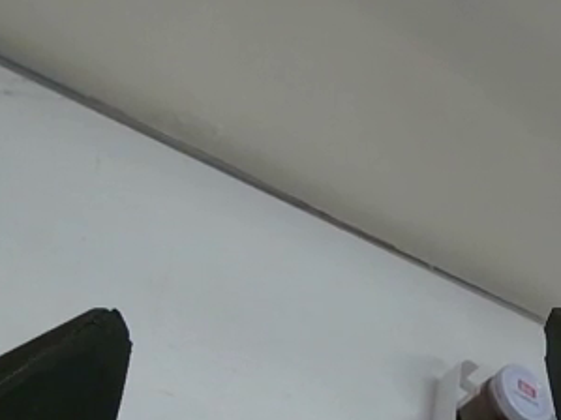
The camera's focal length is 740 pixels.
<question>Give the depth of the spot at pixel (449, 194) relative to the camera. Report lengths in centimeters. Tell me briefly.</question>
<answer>80.2 centimetres or so.</answer>
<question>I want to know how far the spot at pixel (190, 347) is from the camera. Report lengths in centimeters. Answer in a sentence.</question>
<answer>It's about 59.5 centimetres away.</answer>
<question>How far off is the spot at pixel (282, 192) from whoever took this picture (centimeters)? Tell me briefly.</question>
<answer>About 80.6 centimetres.</answer>
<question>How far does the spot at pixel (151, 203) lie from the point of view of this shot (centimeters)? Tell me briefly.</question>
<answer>Depth: 68.0 centimetres.</answer>
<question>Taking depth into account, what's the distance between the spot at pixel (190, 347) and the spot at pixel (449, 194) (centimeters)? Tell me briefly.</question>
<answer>Estimated: 35.5 centimetres.</answer>
